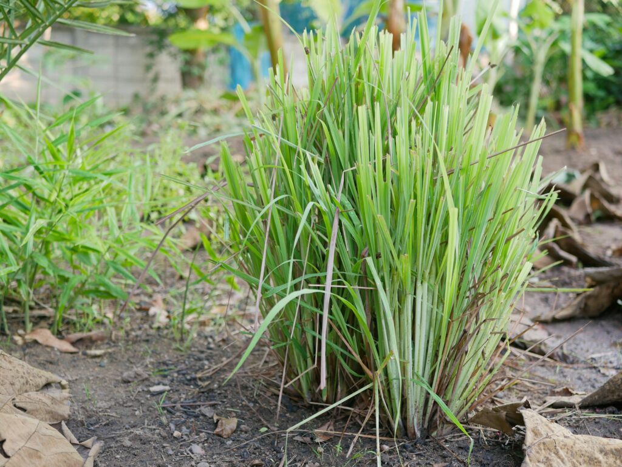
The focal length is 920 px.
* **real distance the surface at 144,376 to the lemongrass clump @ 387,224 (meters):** 0.6
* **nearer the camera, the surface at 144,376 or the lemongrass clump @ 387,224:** lemongrass clump @ 387,224
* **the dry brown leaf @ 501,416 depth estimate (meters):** 1.4
